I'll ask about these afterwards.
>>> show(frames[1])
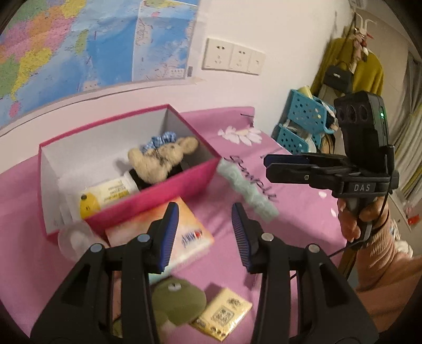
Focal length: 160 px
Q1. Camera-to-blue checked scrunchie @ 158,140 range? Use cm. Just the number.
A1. 30.0

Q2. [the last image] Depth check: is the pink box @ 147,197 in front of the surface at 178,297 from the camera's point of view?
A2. No

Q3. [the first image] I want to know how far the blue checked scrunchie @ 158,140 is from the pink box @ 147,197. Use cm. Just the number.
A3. 14.0

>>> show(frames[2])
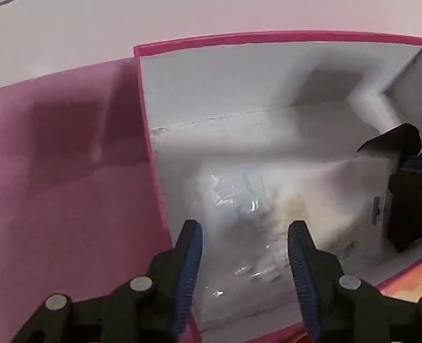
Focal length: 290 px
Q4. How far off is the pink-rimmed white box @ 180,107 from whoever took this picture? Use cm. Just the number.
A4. 22.8

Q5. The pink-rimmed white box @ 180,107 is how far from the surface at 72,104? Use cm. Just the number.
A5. 10.0

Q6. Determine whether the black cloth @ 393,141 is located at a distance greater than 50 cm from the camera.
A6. No

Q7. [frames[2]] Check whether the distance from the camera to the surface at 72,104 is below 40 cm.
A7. Yes

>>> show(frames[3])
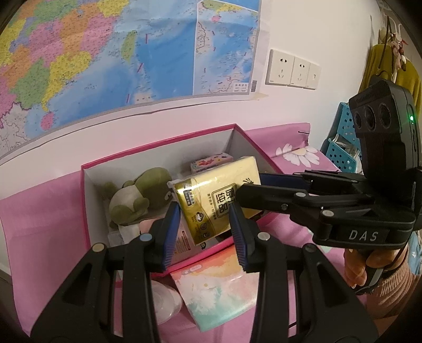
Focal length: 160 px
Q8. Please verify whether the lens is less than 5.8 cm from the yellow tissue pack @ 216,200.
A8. No

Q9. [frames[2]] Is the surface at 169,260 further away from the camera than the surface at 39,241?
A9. No

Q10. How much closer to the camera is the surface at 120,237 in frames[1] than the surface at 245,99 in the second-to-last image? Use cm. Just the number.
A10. 7.0

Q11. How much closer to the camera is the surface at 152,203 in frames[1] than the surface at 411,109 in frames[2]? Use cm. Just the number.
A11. 5.4

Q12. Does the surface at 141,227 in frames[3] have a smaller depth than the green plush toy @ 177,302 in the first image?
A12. No

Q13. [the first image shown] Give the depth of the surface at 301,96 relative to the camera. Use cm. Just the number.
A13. 67.1

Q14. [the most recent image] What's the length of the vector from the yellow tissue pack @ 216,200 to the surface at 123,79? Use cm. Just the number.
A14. 22.5

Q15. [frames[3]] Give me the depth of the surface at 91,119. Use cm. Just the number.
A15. 21.6

